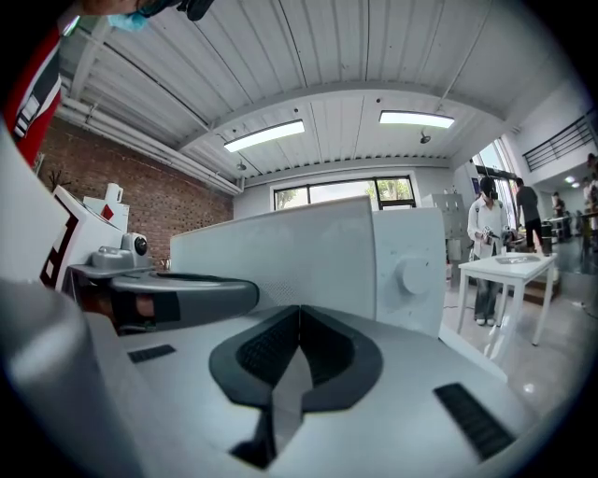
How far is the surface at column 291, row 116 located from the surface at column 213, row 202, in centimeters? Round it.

249 cm.

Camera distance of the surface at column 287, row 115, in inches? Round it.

65 in.

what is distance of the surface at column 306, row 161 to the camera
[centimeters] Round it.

293 cm.

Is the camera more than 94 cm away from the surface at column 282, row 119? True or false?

True.

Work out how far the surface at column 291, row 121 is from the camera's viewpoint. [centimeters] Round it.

148 cm.

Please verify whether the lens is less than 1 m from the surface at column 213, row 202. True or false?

False.

